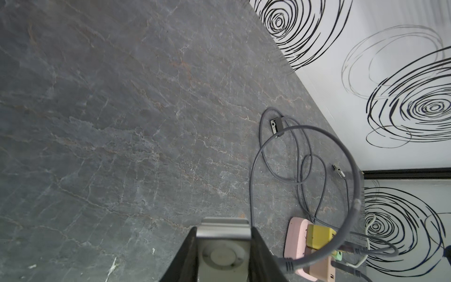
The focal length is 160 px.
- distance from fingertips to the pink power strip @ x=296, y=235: 294 mm
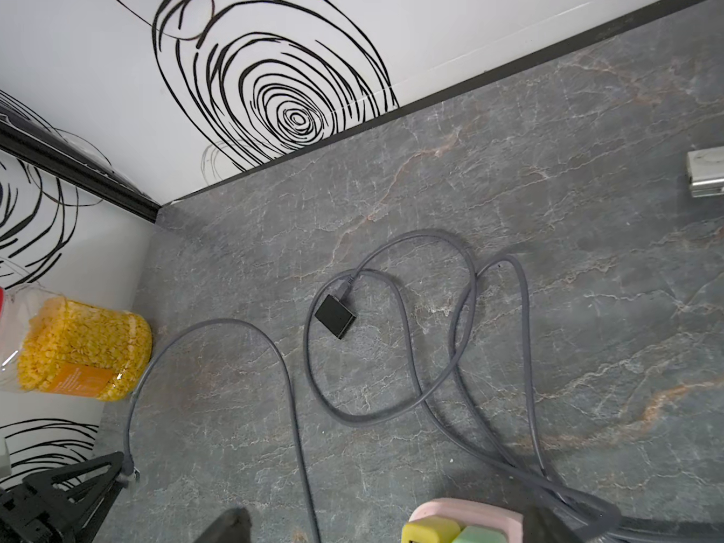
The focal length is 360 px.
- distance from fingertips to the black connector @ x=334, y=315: 294 mm
